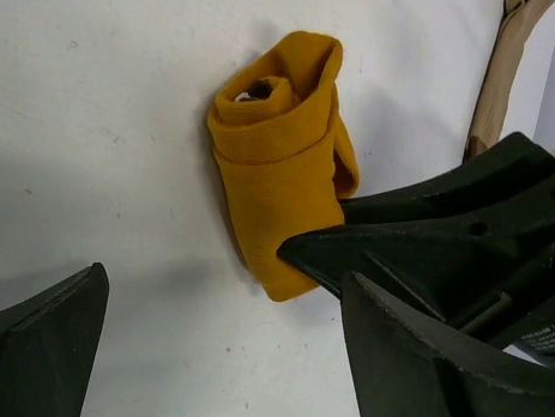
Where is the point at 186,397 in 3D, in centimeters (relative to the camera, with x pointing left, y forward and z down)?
(4.2, 21.2, 8.8)

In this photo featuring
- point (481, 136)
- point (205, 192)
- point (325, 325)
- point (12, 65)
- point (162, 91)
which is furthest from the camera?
point (481, 136)

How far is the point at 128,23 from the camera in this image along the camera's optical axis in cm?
15.9

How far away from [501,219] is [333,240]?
0.066 m

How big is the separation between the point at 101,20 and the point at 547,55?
702 millimetres

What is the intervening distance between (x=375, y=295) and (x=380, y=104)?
0.218m

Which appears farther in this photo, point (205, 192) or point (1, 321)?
point (205, 192)

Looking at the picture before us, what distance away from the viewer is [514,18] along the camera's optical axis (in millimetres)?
484

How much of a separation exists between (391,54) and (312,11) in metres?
0.093

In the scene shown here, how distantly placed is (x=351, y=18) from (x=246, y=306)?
169 millimetres

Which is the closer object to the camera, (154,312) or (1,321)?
(1,321)

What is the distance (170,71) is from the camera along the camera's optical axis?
0.177 metres

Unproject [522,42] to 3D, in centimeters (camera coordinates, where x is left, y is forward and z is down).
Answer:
(-25.7, 51.8, -17.5)

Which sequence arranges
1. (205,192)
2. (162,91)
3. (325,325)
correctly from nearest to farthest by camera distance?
(162,91) → (205,192) → (325,325)

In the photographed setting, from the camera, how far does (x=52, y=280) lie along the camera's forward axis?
0.494ft

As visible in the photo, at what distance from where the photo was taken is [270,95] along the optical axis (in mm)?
185

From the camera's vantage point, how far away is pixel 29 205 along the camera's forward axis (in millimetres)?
141

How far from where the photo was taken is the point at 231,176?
18.8 centimetres

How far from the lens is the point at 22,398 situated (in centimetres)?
8.8

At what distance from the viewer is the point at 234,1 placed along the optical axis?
0.197 m

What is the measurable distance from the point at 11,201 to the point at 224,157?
0.261 feet

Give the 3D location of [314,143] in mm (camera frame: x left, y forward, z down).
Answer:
(-14, 182, -25)

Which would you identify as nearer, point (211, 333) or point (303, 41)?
point (303, 41)
